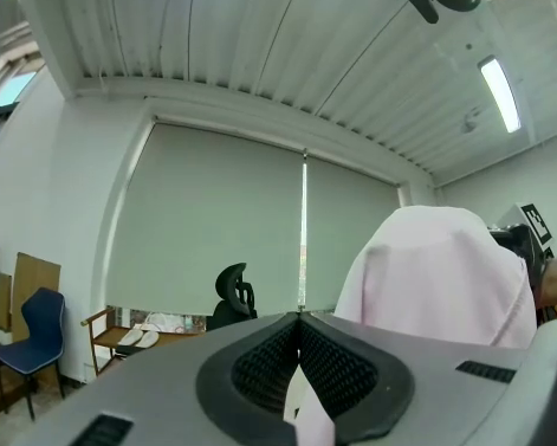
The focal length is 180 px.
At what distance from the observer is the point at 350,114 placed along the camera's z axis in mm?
1862

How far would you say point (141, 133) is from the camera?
147.3cm

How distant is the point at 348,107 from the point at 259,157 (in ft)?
3.951

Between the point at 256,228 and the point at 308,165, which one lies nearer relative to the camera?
the point at 256,228

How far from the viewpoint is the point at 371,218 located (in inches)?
88.85

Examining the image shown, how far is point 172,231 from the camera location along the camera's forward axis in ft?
4.865

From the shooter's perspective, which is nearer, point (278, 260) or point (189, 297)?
point (189, 297)

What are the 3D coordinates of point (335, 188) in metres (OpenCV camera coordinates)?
(0.716, -0.440, 2.164)

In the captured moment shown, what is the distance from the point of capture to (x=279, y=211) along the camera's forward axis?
6.070ft

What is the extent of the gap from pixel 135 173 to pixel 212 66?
4.205 ft

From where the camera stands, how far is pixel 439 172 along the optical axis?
2.592 m

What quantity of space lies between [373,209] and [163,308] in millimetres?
2669

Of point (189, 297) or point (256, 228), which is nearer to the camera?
point (189, 297)

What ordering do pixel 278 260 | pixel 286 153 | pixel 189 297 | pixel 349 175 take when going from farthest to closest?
pixel 349 175
pixel 286 153
pixel 278 260
pixel 189 297

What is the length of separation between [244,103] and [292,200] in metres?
1.195

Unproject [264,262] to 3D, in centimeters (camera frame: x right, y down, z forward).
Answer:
(-13.7, 37.0, 167.1)

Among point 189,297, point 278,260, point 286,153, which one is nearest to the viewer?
point 189,297

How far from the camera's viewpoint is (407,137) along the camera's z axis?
6.641ft

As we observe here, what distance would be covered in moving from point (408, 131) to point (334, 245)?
1899 millimetres

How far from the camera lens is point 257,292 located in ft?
5.173

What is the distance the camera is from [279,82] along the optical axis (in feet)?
5.175

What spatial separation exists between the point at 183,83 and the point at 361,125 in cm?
217.5

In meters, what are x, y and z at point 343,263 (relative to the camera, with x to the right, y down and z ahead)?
(0.742, 0.466, 1.933)
